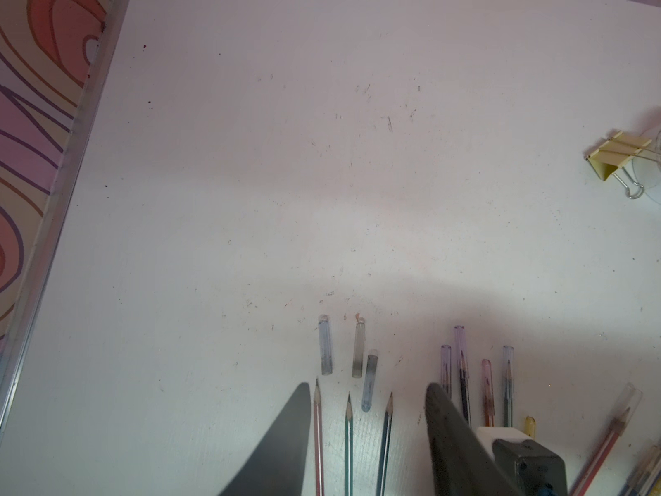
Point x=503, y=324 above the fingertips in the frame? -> Yes
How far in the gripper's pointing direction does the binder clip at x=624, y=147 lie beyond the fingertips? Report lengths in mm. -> Roughly 251 mm
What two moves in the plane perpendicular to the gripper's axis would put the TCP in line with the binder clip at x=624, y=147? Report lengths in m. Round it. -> 0.28 m to the right, 0.04 m up
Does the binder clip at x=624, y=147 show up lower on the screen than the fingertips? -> No
